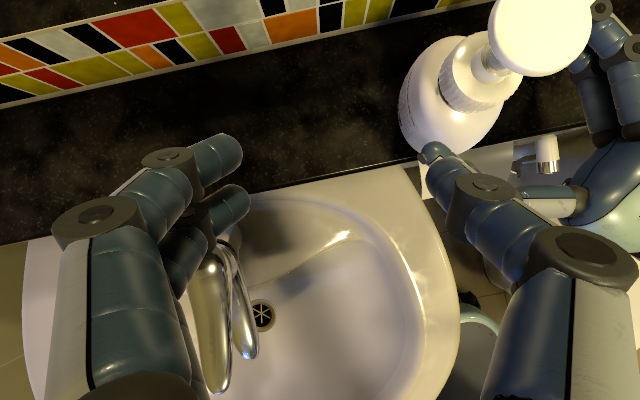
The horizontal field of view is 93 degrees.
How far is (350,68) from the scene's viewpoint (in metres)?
0.324

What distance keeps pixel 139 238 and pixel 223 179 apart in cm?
27.1

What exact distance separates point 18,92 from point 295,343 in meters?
0.534

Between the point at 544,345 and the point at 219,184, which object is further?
the point at 219,184

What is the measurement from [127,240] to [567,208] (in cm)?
24.3

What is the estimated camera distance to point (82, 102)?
0.332 metres

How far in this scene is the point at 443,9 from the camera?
12.73 inches

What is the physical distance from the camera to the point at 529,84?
1.048ft

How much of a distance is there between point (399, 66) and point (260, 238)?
30.4 centimetres

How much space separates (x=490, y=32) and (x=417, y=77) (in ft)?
0.303

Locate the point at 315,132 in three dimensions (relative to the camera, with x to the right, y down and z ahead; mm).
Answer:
(-5, -72, 326)

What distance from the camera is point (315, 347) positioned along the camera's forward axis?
566 mm

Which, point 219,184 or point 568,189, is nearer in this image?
point 568,189

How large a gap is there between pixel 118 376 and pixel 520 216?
0.097m

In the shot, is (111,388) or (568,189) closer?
(111,388)

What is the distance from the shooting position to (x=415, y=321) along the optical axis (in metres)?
0.452

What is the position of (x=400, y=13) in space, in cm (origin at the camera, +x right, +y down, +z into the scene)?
(8.2, -19.1, 31.3)

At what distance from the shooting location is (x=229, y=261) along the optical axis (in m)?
0.385

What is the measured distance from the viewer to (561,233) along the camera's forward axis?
0.079 metres

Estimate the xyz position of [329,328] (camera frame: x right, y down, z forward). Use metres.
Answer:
(0.018, 0.237, 0.563)

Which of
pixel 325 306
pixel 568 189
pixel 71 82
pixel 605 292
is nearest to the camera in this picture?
pixel 605 292

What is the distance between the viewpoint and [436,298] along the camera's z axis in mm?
445

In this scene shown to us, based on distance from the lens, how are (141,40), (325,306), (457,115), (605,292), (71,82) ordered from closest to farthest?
(605,292) → (457,115) → (141,40) → (71,82) → (325,306)
